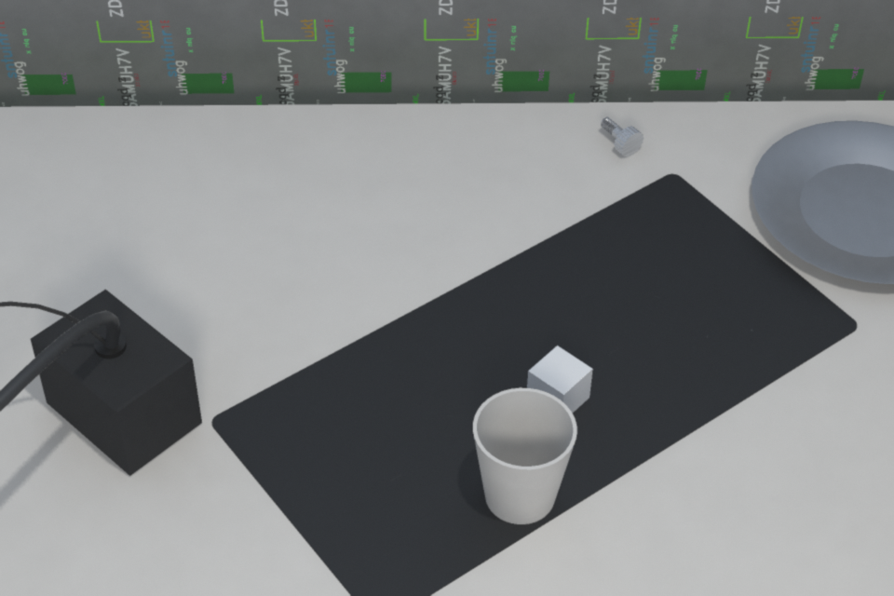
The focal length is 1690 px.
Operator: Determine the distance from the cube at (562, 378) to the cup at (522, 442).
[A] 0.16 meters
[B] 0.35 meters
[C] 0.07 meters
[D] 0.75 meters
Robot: [C] 0.07 meters
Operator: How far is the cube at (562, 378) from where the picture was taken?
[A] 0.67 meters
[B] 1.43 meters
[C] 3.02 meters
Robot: [B] 1.43 meters
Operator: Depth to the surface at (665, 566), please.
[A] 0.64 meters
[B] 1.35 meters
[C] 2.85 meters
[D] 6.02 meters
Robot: [B] 1.35 meters
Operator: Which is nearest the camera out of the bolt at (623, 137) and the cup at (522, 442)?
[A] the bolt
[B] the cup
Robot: [B] the cup
